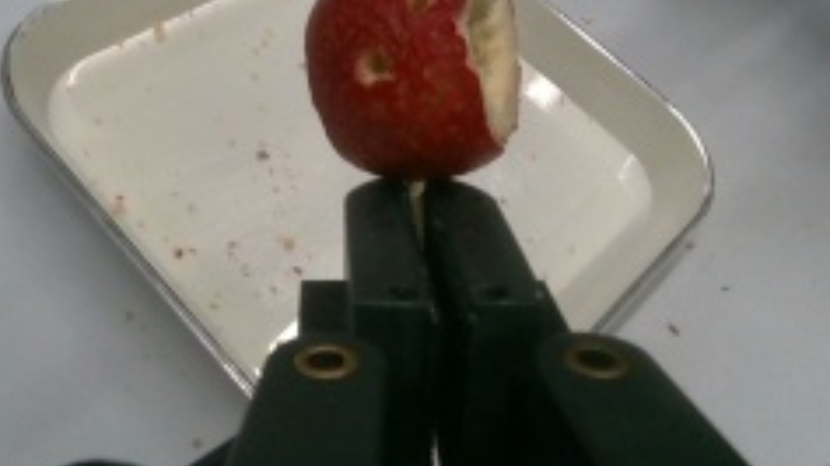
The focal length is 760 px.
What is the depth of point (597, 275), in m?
0.201
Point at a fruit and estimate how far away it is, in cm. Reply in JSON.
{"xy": [411, 36], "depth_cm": 8.8}
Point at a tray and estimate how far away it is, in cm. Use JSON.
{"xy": [155, 78], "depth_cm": 20.7}
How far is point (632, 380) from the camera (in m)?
0.067
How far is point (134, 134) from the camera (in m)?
0.195
